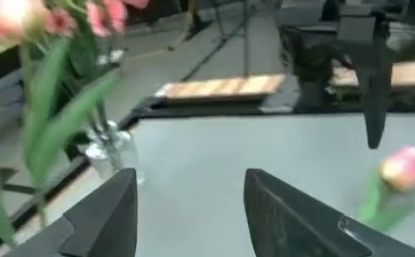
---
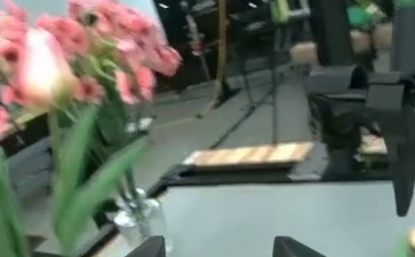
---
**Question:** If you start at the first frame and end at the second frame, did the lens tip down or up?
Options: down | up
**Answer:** up

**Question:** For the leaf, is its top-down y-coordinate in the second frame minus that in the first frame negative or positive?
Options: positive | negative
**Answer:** positive

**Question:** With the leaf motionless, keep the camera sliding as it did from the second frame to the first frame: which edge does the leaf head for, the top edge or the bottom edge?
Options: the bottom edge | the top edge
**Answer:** the top edge

